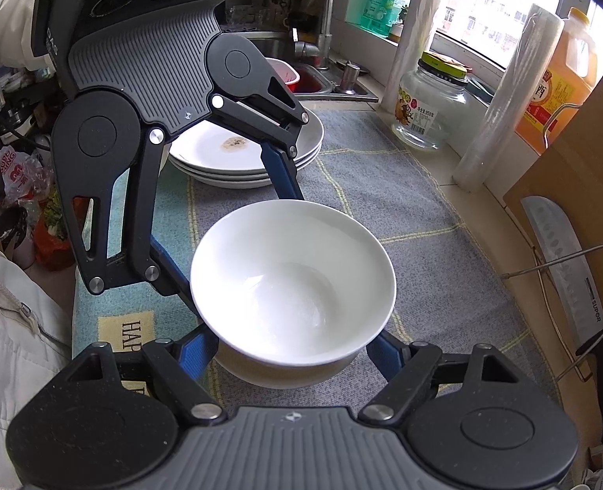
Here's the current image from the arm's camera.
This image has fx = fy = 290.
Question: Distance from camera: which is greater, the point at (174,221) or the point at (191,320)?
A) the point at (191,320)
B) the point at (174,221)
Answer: B

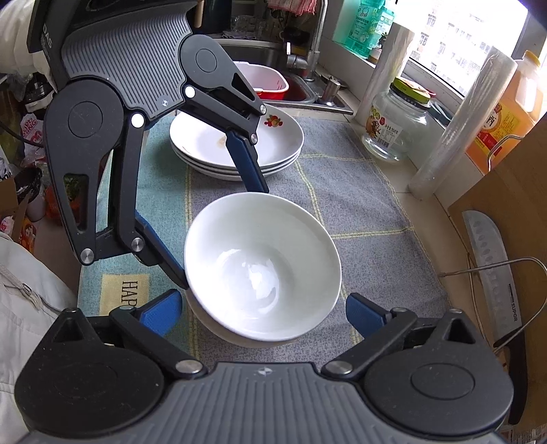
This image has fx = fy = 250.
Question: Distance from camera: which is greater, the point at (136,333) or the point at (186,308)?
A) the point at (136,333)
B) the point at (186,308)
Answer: B

